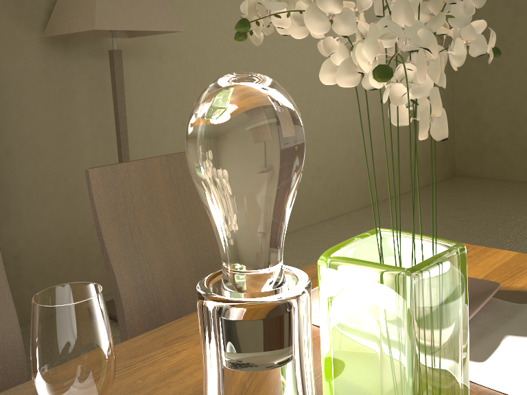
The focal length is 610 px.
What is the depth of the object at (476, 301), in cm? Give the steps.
Endpoints: (312, 318), (495, 292)
Actual size ≈ 32.2 cm
Size in the image = √((495 - 312)² + (318 - 292)²) = 185 px
Depth = focal length × actual size / size in the image = 610 × 32.2 / 185 = 106.2 cm
